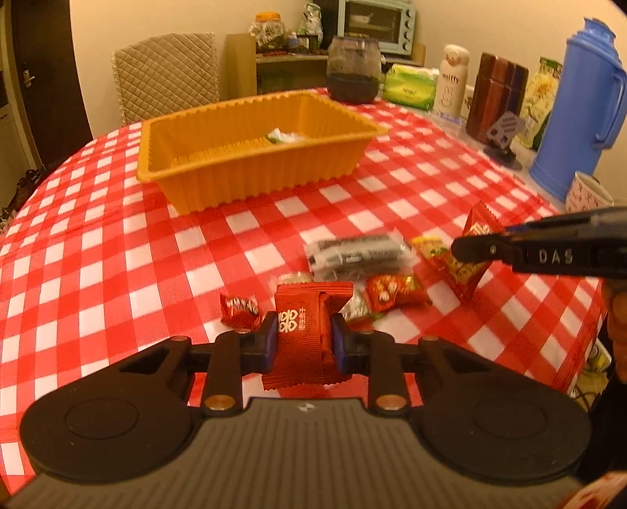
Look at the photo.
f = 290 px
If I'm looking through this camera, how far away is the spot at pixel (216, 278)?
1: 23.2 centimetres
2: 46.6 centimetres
1: 23.2 centimetres
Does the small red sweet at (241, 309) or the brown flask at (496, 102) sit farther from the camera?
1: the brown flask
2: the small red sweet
1: the brown flask
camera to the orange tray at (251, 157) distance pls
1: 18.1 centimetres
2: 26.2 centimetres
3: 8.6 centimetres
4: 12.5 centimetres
2: 26.2 centimetres
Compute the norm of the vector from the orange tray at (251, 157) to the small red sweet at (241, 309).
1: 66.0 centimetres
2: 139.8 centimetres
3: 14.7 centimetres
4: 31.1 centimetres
3: 14.7 centimetres
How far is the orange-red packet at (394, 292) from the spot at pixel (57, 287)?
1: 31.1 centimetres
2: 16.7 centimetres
1: 31.1 centimetres
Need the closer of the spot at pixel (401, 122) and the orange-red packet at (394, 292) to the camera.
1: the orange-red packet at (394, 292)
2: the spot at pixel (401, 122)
1: the orange-red packet at (394, 292)
